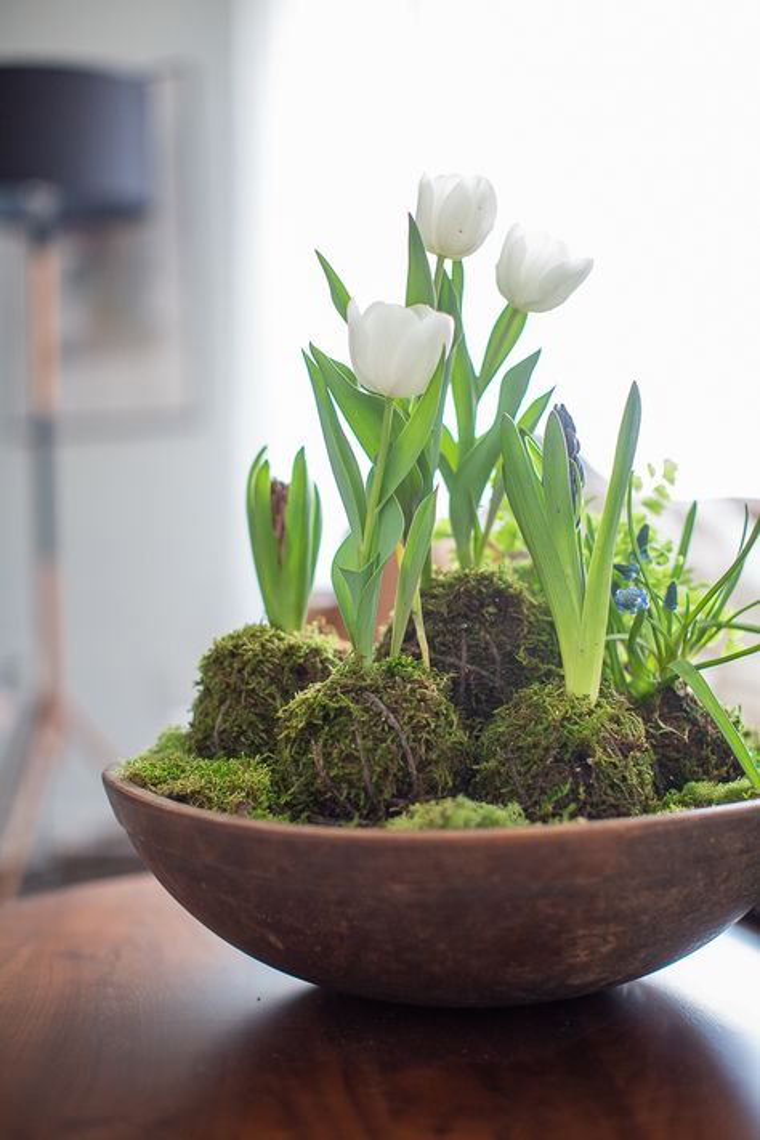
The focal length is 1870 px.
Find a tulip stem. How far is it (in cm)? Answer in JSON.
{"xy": [375, 483], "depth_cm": 104.8}
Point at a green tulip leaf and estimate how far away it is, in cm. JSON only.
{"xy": [561, 507], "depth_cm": 103.6}
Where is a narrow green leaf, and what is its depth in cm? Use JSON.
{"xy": [608, 545], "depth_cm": 102.9}
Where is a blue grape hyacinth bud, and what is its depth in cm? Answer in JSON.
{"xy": [571, 451], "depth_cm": 107.3}
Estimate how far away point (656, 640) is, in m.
1.102
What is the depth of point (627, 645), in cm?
110.5
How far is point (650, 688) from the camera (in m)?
1.098
